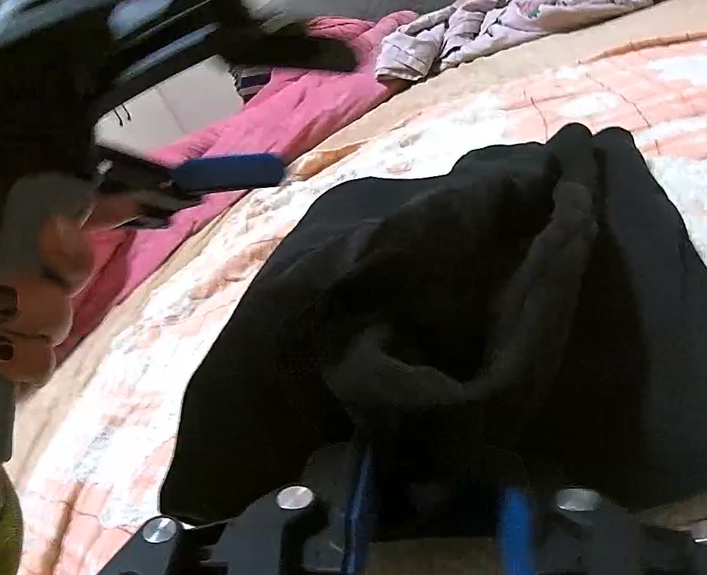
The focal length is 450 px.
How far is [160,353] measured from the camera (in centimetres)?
42.7

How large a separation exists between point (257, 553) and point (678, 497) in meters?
0.100

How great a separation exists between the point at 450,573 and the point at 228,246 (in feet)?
1.789

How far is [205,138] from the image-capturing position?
1233mm

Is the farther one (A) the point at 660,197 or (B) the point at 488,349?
(A) the point at 660,197

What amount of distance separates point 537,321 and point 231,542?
0.272ft

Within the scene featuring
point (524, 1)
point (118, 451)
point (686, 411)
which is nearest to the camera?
point (686, 411)

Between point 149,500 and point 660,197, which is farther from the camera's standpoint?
point 149,500

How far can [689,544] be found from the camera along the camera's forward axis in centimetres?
5.1

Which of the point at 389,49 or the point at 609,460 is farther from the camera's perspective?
the point at 389,49

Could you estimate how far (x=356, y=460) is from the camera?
9.2 centimetres

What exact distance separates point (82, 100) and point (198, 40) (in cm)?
4.4

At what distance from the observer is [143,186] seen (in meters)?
0.187

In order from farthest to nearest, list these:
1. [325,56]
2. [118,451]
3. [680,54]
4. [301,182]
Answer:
[301,182] > [680,54] > [118,451] > [325,56]

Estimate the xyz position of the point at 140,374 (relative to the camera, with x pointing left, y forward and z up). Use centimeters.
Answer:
(21.9, 41.7, -8.4)

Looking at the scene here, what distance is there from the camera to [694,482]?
3.15 inches

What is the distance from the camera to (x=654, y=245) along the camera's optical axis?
131mm

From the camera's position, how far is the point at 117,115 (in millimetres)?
2446

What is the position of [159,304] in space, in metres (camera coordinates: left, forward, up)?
(0.260, 0.563, -0.020)

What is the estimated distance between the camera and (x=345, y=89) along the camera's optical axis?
0.970 meters

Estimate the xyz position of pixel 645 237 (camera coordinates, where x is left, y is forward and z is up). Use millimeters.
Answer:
(-102, 135, 19)

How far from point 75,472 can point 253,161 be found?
12.73 inches

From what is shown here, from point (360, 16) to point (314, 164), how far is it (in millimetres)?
1598
